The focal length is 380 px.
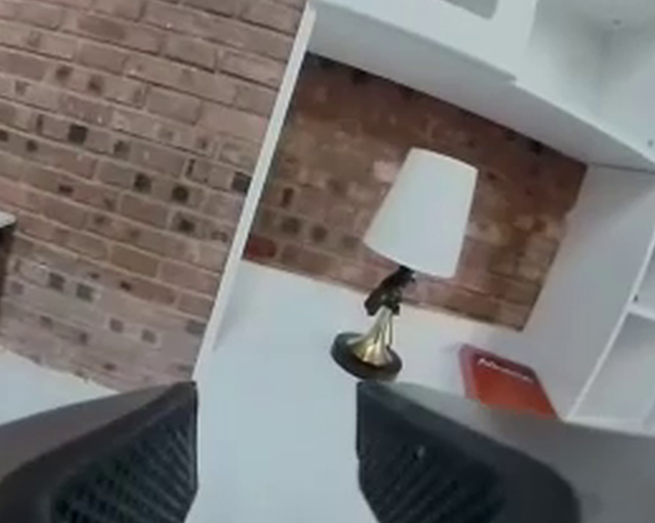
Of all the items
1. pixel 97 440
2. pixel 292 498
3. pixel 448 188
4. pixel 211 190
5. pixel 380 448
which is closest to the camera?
pixel 97 440

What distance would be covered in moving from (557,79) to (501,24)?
0.411 m

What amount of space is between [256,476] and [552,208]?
888 mm

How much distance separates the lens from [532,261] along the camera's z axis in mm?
940

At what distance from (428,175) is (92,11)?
0.751 meters

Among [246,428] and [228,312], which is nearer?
[246,428]

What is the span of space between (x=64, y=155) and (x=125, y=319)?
40.8 centimetres

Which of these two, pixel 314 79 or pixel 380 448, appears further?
pixel 314 79

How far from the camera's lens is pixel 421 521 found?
0.261 feet

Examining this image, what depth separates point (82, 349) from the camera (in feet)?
2.768

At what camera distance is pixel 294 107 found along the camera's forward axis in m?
0.731

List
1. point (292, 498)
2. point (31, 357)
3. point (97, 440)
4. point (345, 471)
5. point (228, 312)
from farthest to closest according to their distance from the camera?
point (31, 357) > point (228, 312) > point (345, 471) > point (292, 498) > point (97, 440)

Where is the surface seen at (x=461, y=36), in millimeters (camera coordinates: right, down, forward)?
(181, -281, 432)

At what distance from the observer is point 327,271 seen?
2.821ft

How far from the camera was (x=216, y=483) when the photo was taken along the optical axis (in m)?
0.353

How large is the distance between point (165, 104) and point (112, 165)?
0.177m

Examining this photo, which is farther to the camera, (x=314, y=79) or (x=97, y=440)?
(x=314, y=79)

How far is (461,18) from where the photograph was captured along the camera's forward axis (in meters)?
0.425

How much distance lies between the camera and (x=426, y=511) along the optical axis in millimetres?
78

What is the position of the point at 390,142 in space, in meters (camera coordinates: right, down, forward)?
(0.138, -0.249, 0.786)

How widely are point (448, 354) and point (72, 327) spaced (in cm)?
88.2

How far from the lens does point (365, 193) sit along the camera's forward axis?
815 mm

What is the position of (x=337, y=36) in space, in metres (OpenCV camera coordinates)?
(0.023, -0.340, 0.519)
